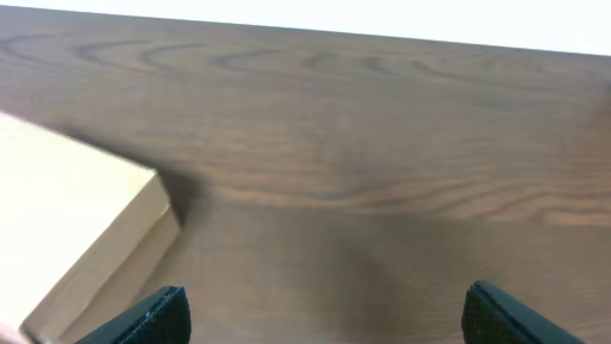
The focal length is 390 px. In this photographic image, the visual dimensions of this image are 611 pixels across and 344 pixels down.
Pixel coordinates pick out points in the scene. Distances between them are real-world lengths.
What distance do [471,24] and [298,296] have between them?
512mm

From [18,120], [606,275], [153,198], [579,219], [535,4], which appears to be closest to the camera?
[153,198]

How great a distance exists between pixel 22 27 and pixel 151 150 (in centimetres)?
34.2

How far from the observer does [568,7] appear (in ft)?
1.890

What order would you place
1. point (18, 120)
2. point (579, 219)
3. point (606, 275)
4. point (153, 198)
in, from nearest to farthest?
1. point (153, 198)
2. point (18, 120)
3. point (606, 275)
4. point (579, 219)

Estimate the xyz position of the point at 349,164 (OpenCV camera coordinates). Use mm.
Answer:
(53, -8, 461)

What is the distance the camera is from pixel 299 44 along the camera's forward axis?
60.7 centimetres

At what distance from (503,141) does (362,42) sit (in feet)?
0.875

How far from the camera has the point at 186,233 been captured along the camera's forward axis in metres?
0.396

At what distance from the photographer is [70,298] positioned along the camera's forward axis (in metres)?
0.273

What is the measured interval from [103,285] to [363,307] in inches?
8.63

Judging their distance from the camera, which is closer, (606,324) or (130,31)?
(606,324)

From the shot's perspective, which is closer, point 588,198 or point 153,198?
point 153,198

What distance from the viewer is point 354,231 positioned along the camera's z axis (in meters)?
0.404

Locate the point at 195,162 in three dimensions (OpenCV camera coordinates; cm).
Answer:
(-12.6, -1.1, 45.3)

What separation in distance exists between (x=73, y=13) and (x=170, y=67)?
0.218m

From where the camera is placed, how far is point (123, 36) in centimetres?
59.7

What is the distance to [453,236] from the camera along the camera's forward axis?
0.406m

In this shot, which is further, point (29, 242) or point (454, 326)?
point (454, 326)

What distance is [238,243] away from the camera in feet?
1.287

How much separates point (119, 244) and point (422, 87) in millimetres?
441

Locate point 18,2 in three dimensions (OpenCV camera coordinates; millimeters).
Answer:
(-457, -269, 634)

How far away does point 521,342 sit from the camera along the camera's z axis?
0.216 ft
